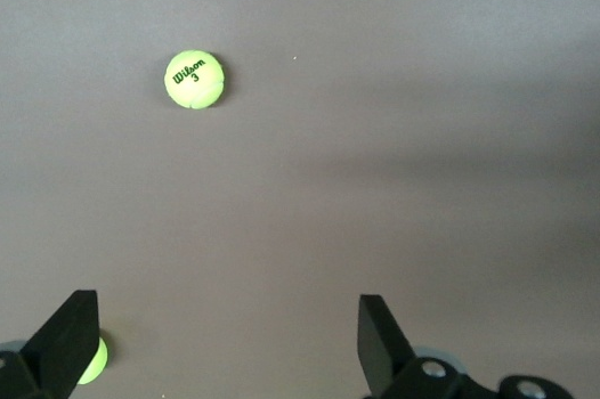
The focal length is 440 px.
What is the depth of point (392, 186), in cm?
57.6
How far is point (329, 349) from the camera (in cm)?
62.9
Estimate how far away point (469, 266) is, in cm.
59.5
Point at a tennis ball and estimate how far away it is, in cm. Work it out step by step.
Position in the image: (193, 78)
Opposite edges: (164, 79), (224, 79)
Apparent size = 224 - 164 = 60 px
Real size ~ 6.8 cm
Depth = focal length * real size / apparent size = 440 * 6.8 / 60 = 49.9 cm
